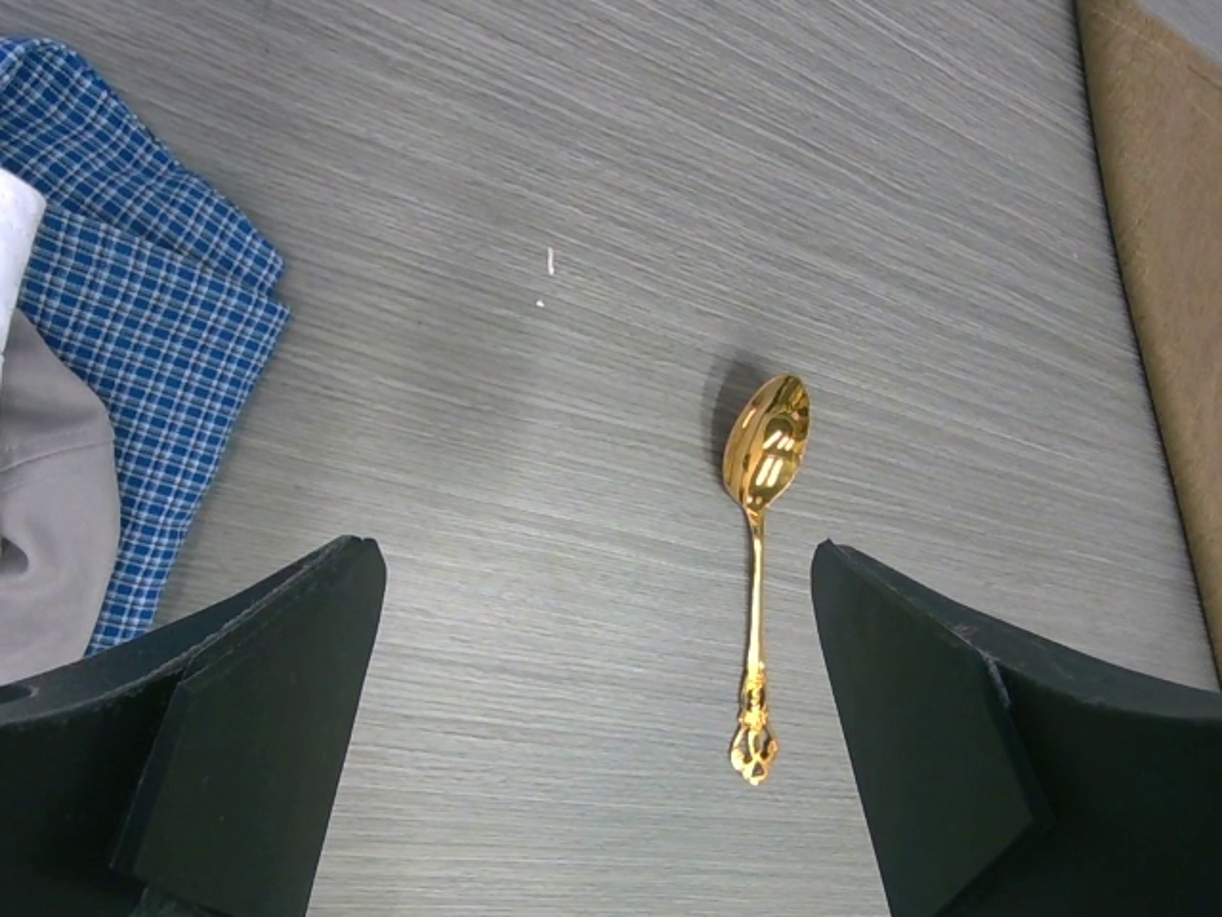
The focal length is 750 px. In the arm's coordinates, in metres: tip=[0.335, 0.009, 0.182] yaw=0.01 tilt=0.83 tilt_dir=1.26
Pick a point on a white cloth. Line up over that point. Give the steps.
White cloth: at (23, 205)
Where the gripper would land: (463, 469)
Offset right in the image: about -0.129 m
Offset up in the image: about 0.084 m
Image right, in the arm's axes = (cos(yaw), sin(yaw)) = (cos(0.01), sin(0.01)) = (1.000, 0.010)
Image up, in the arm's axes = (-sin(yaw), cos(yaw)) = (-0.010, 1.000)
Move = offset right * image right + offset up * image up = -0.129 * (1.000, 0.010) + 0.084 * (-0.010, 1.000) = (-0.130, 0.083) m
New position = tip + move = (0.335, 0.009) + (-0.130, 0.083) = (0.205, 0.092) m
Distance to move = sqrt((-0.130)^2 + 0.083^2) = 0.154 m
Lined up already (within 0.02 m)? 0.154 >= 0.02, so no
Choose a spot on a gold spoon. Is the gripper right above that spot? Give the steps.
Gold spoon: at (766, 447)
Where the gripper would land: (463, 469)
Offset right in the image: about 0.126 m
Offset up in the image: about 0.008 m
Image right, in the arm's axes = (cos(yaw), sin(yaw)) = (cos(0.01), sin(0.01)) = (1.000, 0.010)
Image up, in the arm's axes = (-sin(yaw), cos(yaw)) = (-0.010, 1.000)
Move = offset right * image right + offset up * image up = 0.126 * (1.000, 0.010) + 0.008 * (-0.010, 1.000) = (0.126, 0.009) m
New position = tip + move = (0.335, 0.009) + (0.126, 0.009) = (0.461, 0.018) m
Distance to move = sqrt(0.126^2 + 0.009^2) = 0.126 m
Lined up (within 0.02 m)? 0.126 >= 0.02, so no
